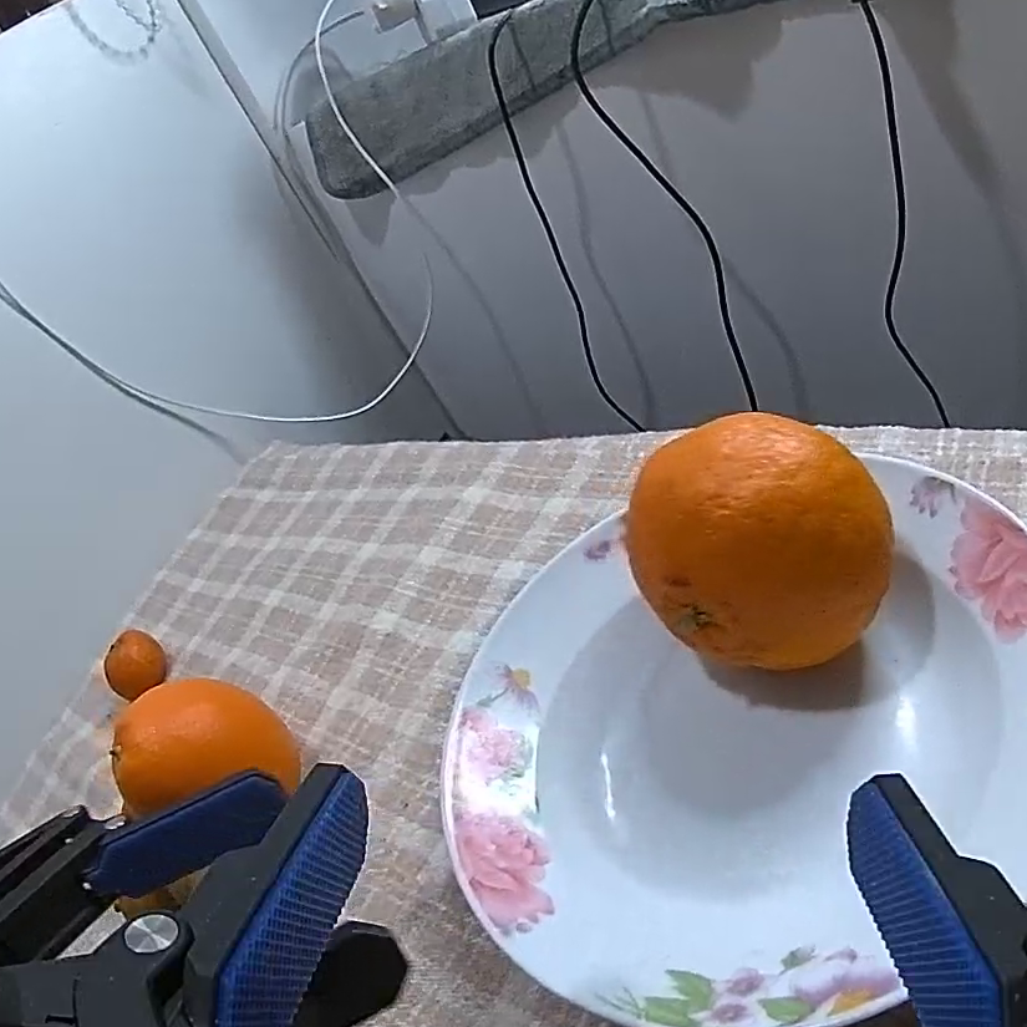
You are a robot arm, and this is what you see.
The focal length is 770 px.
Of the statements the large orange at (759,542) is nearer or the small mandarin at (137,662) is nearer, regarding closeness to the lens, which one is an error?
the small mandarin is nearer
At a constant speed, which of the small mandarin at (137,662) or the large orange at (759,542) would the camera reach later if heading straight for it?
the small mandarin
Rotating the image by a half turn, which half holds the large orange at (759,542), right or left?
left
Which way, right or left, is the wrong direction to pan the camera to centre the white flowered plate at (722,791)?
left
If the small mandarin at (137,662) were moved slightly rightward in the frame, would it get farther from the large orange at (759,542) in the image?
no
